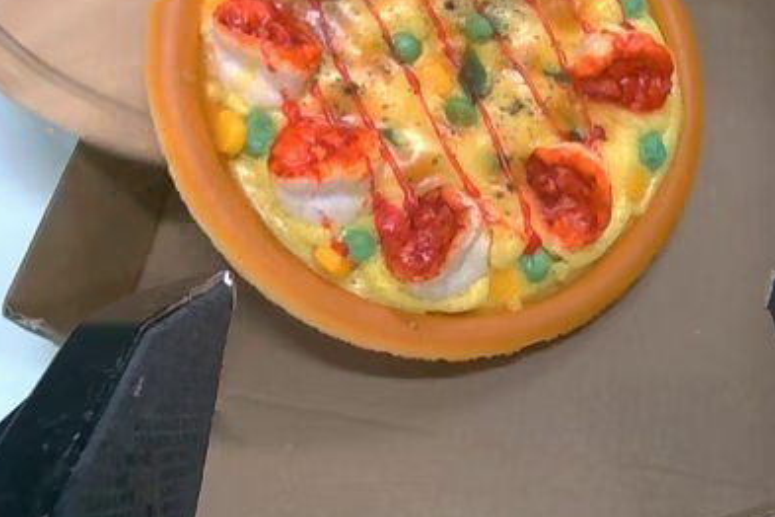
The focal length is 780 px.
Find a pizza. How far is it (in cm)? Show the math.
Pixel: (442, 103)
Edges: (203, 97), (673, 65)
Span in pixels = sqrt((673 - 203)^2 + (97 - 65)^2) = 471 px
Physical span: about 14.0 cm
Depth = focal length * physical span / span in pixels = 780 * 14.0 / 471 = 23.2 cm
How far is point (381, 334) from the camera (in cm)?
21.6
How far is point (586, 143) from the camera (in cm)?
23.5
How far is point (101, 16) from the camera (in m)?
0.235
